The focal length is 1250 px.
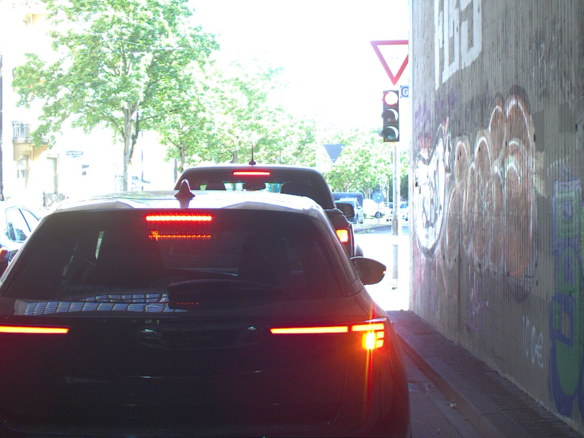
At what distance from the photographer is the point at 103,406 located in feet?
14.1

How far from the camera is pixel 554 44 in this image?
8.29m

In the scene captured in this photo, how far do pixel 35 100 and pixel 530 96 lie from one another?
158ft

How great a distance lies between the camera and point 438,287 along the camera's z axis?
14.3m

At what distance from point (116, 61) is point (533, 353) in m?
53.1

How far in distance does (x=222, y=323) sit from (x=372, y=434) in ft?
2.12

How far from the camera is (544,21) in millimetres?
8645

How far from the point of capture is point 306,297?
15.4ft

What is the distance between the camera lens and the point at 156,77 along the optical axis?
180ft

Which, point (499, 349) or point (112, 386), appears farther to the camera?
point (499, 349)

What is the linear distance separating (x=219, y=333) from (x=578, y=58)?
407cm

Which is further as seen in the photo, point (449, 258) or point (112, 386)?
point (449, 258)

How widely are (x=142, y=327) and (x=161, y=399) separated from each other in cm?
25

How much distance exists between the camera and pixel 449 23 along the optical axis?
518 inches

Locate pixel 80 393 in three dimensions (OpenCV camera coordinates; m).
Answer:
(-0.71, 0.58, 4.21)

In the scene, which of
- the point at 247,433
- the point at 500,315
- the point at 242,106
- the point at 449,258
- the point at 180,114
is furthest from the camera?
the point at 242,106

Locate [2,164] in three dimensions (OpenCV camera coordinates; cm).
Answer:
(-1389, -259, 6011)

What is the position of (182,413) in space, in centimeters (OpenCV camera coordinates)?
(-37, 66, 427)

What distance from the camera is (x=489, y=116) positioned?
10889 mm

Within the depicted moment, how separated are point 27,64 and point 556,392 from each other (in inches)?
2220

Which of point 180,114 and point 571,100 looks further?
point 180,114

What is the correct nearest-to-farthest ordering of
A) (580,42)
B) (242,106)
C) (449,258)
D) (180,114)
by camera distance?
(580,42) < (449,258) < (180,114) < (242,106)

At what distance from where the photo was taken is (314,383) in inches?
173
